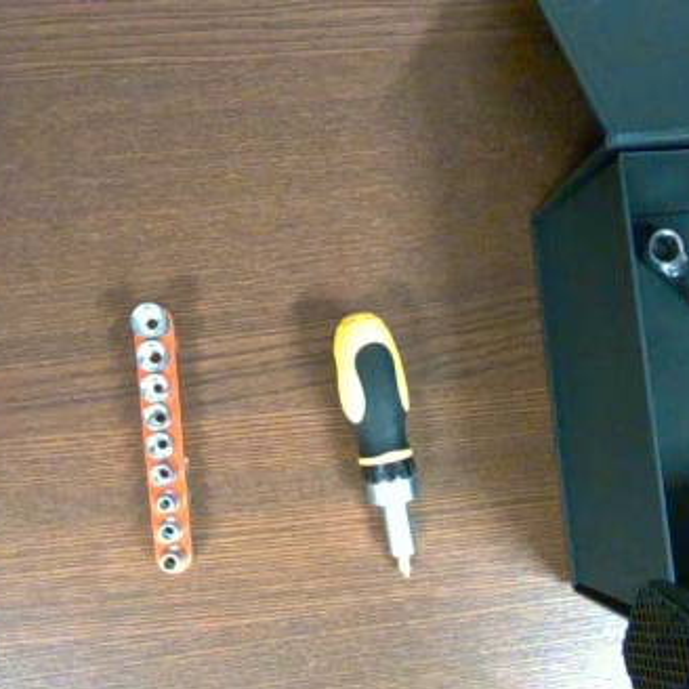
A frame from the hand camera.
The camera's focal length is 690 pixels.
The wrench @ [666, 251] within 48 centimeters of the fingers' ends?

Yes

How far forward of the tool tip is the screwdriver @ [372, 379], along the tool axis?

7.6 inches

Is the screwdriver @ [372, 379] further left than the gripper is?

No

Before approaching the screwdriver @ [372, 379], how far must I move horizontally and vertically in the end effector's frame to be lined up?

Right 1.1 inches and down 2.2 inches

